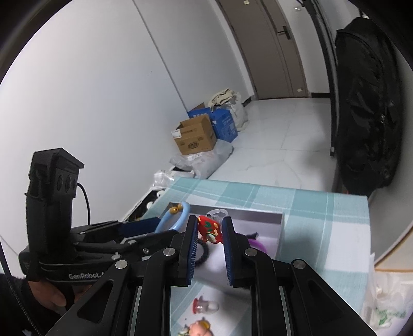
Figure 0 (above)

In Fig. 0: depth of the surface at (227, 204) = 12 inches
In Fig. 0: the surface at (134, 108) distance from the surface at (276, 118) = 53 inches
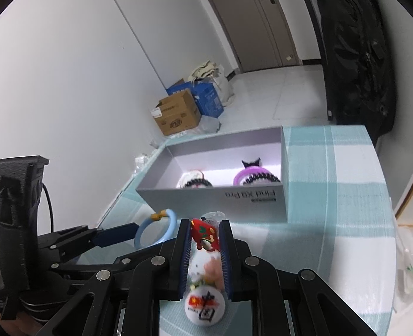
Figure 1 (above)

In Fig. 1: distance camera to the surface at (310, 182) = 8 inches
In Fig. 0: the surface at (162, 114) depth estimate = 44 inches
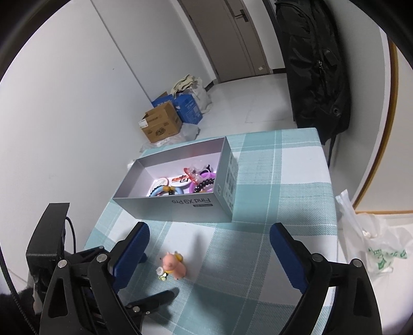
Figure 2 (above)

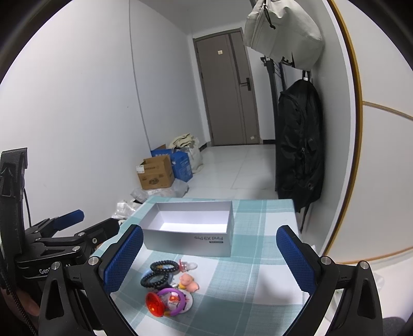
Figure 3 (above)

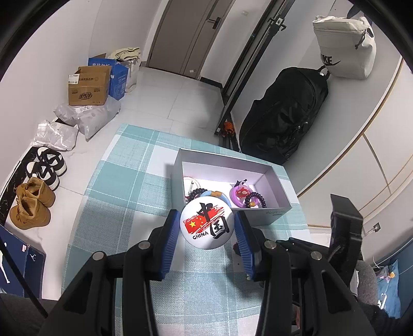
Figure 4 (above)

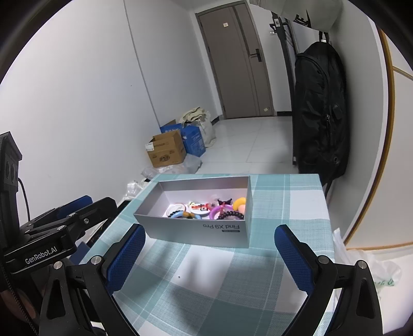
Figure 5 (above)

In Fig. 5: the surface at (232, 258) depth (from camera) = 8 inches
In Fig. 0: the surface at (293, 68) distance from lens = 60 inches
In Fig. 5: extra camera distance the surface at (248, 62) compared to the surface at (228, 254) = 63 inches
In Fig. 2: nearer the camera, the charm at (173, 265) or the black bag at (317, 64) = the charm
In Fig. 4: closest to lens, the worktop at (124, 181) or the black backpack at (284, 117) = the worktop
